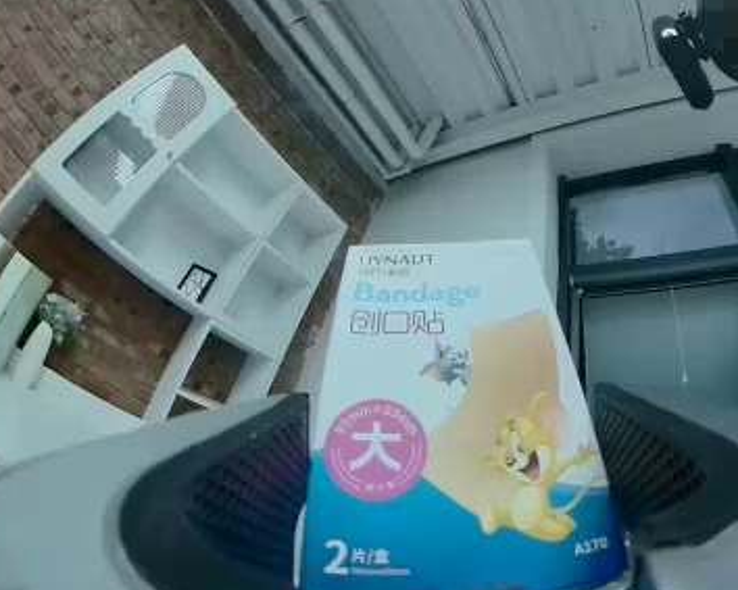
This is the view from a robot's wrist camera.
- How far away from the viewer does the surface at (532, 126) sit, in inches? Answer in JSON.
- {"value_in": 54.6}
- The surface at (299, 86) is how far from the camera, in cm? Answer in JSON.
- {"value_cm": 158.4}
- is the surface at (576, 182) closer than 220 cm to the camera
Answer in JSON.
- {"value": true}
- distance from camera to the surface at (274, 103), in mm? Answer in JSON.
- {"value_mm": 1490}
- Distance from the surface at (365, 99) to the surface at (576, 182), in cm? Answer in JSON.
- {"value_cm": 130.6}
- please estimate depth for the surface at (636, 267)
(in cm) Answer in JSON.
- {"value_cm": 97.3}
